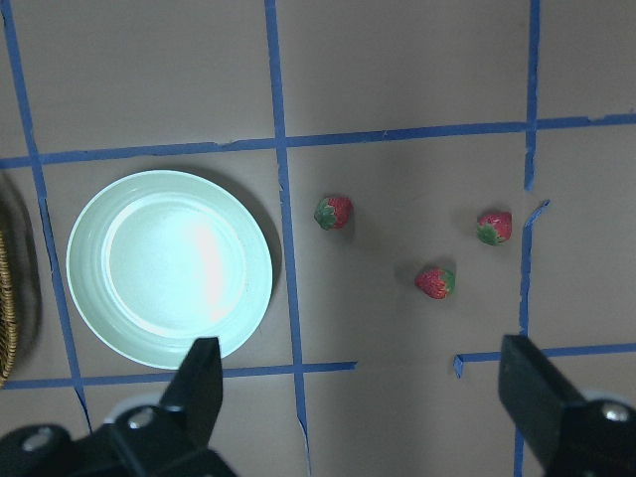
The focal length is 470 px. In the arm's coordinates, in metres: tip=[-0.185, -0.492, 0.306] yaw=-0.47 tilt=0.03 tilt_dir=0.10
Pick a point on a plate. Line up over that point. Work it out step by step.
Plate: at (169, 260)
Spot straight below the gripper: (338, 220)
Gap right in the picture ≈ -0.170 m
Gap up in the picture ≈ -0.040 m
Picture right, in the arm's axes = (cos(yaw), sin(yaw)) = (cos(-0.47), sin(-0.47)) = (0.892, -0.453)
Picture up, in the arm's axes = (-sin(yaw), cos(yaw)) = (0.453, 0.892)
Move = gap right × picture right + gap up × picture up = -0.170 × (0.892, -0.453) + (-0.040) × (0.453, 0.892) = (-0.170, 0.041) m
Goal = tip + move = (-0.185, -0.492) + (-0.170, 0.041) = (-0.355, -0.451) m
Length of the move = √((-0.170)² + 0.041²) = 0.175 m
Lined up before moving (within 0.02 m)? 0.175 ≥ 0.02, so no
